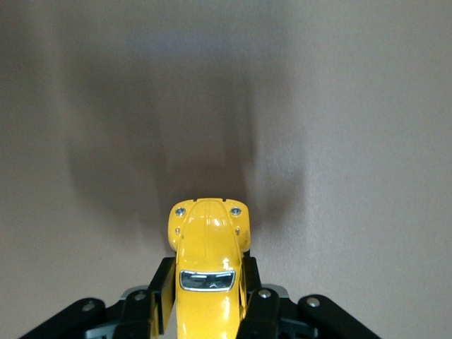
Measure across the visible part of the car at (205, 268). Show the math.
Real span: about 3.5 cm
Endpoints: (175, 268), (241, 268)
Span in the image = 241 - 175 = 66 px
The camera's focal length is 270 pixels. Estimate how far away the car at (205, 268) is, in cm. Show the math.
Depth = focal length * real span / span in the image = 270 * 3.5 / 66 = 14.3 cm
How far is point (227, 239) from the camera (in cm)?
14.5
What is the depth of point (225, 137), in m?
0.154
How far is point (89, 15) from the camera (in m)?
0.147
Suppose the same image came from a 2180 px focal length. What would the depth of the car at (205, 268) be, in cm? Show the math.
Depth = focal length * real span / span in the image = 2180 * 3.5 / 66 = 115.6 cm
